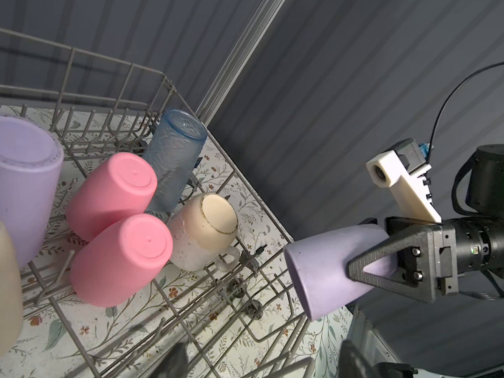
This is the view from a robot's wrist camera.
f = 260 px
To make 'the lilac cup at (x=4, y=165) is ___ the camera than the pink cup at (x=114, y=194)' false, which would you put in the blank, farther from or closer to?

farther from

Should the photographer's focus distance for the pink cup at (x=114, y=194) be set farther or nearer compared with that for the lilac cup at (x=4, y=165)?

farther

